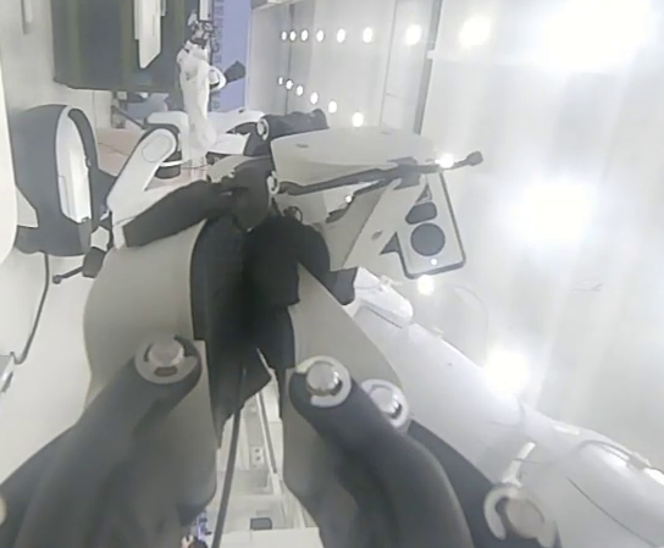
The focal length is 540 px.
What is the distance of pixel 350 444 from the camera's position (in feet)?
0.276

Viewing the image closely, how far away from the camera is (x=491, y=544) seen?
0.076m

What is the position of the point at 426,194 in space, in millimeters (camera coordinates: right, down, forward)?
(47, -44, 298)

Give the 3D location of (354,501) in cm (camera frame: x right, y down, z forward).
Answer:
(0.2, 3.3, 8.4)

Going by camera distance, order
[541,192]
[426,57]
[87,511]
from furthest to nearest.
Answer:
1. [426,57]
2. [541,192]
3. [87,511]

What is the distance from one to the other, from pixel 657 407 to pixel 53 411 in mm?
4074

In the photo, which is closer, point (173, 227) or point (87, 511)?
point (87, 511)

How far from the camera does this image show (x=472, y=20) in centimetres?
554.2

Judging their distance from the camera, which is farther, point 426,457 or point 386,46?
point 386,46

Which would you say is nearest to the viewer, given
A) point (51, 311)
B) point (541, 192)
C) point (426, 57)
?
point (51, 311)

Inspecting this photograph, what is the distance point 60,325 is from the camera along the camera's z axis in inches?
119.44

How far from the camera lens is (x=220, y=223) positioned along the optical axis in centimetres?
12.6

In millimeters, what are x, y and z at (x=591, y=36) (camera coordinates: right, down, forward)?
(2032, -1943, 4618)

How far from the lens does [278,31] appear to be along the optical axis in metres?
6.208

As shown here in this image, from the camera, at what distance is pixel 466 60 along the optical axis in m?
5.592

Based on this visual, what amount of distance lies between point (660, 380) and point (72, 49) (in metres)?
4.454

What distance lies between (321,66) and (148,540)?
685.1cm

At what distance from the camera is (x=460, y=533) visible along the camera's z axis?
7.3 centimetres

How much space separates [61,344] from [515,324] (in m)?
3.824

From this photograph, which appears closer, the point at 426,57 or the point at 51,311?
the point at 51,311

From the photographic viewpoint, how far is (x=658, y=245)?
4254mm
